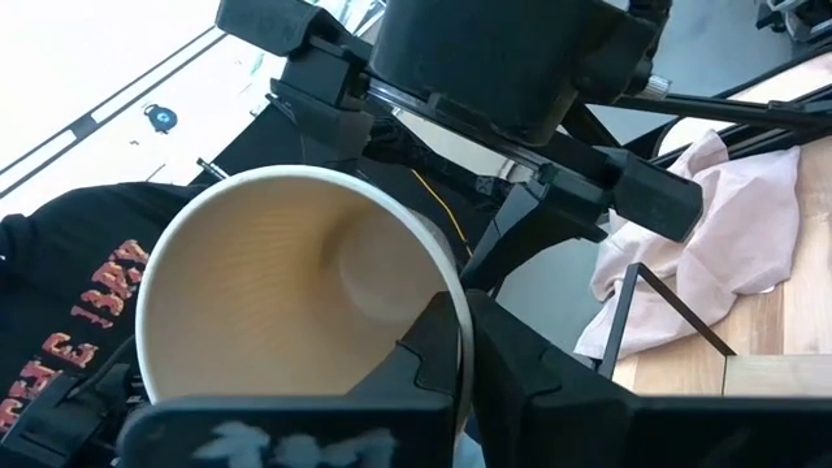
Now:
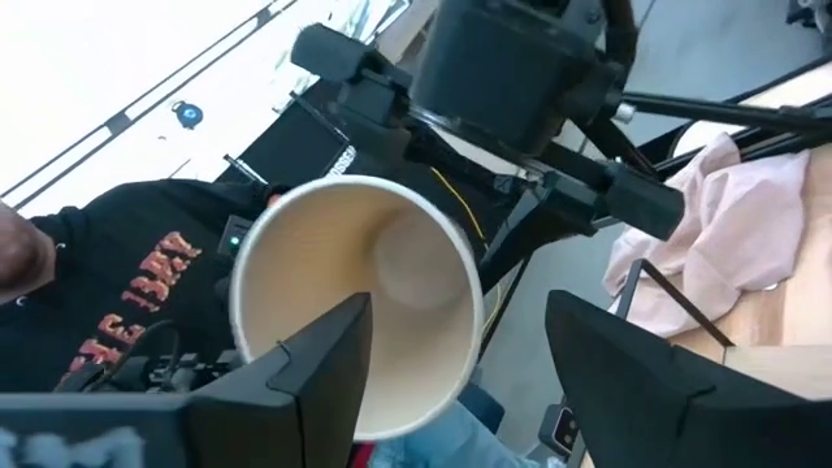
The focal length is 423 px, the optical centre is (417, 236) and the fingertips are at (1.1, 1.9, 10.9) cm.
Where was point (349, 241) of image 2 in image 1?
[296, 248]
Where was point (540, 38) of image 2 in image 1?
out of view
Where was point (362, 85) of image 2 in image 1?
[310, 57]
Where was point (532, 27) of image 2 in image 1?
out of view
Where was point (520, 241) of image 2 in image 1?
[518, 244]
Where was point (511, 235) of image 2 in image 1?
[506, 238]
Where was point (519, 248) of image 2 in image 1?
[516, 253]
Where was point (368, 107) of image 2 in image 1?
[317, 84]
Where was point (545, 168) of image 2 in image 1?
[540, 160]
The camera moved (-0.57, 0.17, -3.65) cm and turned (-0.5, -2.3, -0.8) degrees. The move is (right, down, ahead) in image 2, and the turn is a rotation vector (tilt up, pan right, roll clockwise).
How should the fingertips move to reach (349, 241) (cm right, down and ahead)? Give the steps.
In image 1: (296, 248)
Lens distortion: small
Corrected for the turn = (296, 248) rotated by (0.5, 2.3, 0.8) degrees = (314, 243)
Parallax in x = 314 - 349 = -35 px
Pixels from centre = 314 - 417 = -103 px
Depth = (focal length × move right - pixels from centre × move ahead) / parallax = (423 × (-0.57) - (-103) × (-3.65)) / (-35) = (-241.11 - 375.95) / (-35) = -617.06 / (-35) = 17.6 cm
Right of the camera = (x - centre x) × depth / focal length = (349 - 417) × 17.6 / 423 = -2.8 cm
Down from the camera = (y - centre y) × depth / focal length = (241 - 236) × 17.6 / 423 = 0.2 cm
Offset = (right, down, depth) - fingertips = (-2.8, 0.2, 17.6) - (1.1, 1.9, 10.9) = (-3.9, -1.7, 6.7) cm
Is that point where the fingertips would close? no
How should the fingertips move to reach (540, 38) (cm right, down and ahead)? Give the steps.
In image 1: out of view, so can't triangulate
Estimated depth ≈ 12.6 cm
Right of the camera = (x - centre x) × depth / focal length = (540 - 417) × 12.6 / 423 = 3.7 cm
Down from the camera = (y - centre y) × depth / focal length = (38 - 236) × 12.6 / 423 = -5.9 cm
Offset = (right, down, depth) - fingertips = (3.7, -5.9, 12.6) - (1.1, 1.9, 10.9) = (2.6, -7.8, 1.7) cm
Is that point where the fingertips would close? no
